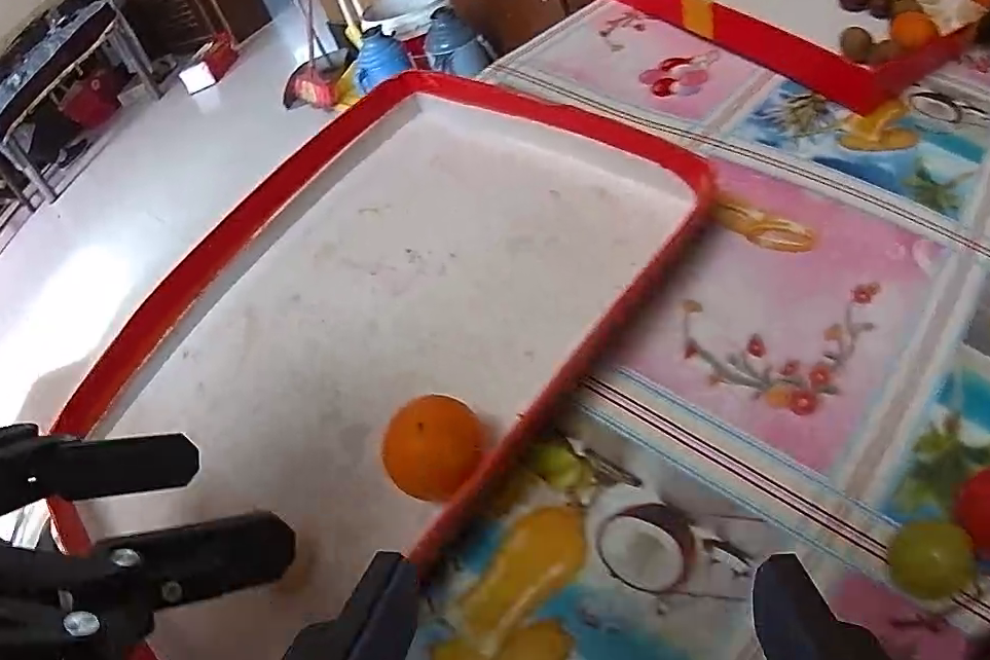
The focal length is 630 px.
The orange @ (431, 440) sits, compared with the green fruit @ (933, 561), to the left in the photo.
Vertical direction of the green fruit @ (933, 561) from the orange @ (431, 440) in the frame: down
